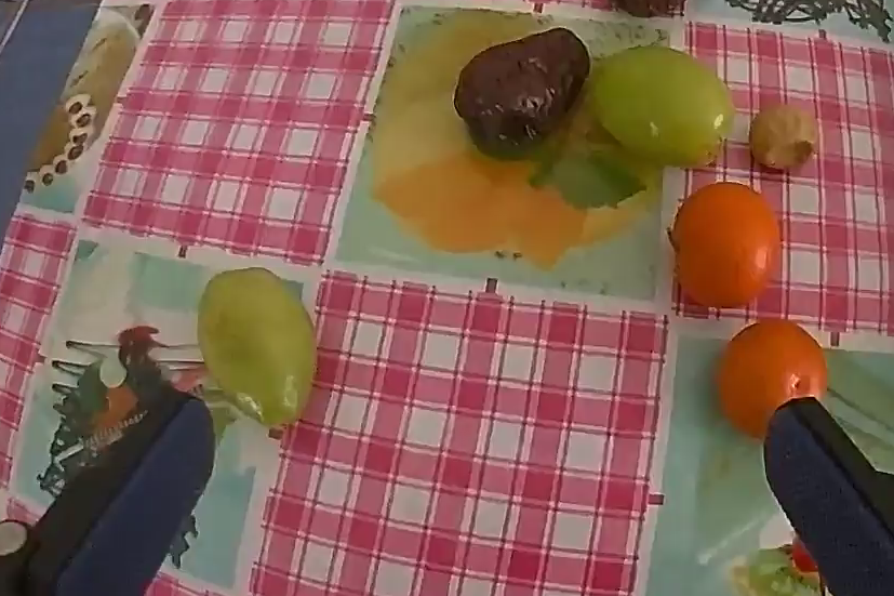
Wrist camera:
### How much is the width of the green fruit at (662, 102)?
4.9cm

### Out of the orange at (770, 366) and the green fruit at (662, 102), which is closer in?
the orange

